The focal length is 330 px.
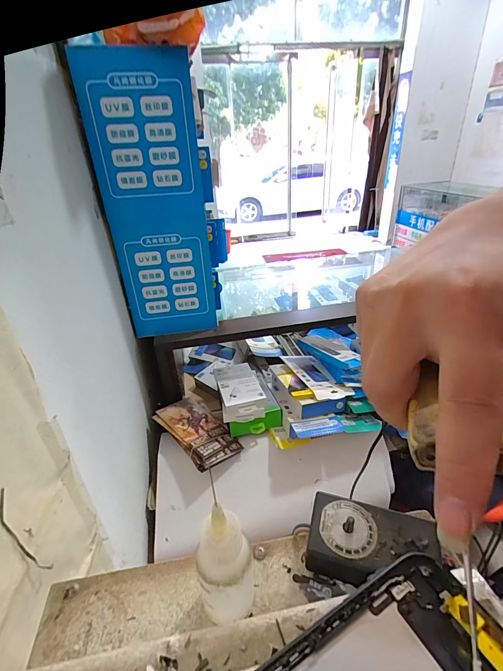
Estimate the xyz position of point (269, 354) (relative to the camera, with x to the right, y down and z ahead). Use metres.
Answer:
(0.059, 0.064, 1.100)

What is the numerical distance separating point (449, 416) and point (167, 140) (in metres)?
0.719

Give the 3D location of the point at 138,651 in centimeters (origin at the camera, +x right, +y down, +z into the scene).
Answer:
(-5.4, 15.0, 15.5)

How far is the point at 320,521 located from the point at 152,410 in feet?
2.274

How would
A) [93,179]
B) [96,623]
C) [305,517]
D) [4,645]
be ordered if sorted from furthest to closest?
[305,517], [93,179], [4,645], [96,623]

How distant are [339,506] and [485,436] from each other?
6.54 inches

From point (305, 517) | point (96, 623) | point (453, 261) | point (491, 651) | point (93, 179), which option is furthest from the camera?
point (305, 517)

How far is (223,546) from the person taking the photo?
0.179 metres

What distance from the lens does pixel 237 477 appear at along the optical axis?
0.789 meters

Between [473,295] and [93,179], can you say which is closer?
[473,295]

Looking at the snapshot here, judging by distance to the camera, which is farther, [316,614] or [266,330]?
[266,330]

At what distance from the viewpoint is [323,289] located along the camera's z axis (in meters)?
1.301

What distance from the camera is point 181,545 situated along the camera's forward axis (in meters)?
0.719

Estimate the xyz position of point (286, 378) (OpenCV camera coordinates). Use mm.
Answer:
(99, 122, 922)

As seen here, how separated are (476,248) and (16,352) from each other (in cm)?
40.0

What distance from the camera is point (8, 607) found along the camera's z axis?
27.7 centimetres

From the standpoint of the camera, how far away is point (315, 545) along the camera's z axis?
0.766 ft

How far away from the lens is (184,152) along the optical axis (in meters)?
0.667

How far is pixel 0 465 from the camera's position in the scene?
0.965 ft

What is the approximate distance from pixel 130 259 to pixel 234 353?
21.10 inches

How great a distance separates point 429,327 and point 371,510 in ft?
0.576

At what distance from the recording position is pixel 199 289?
832 mm

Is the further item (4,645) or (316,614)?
(4,645)
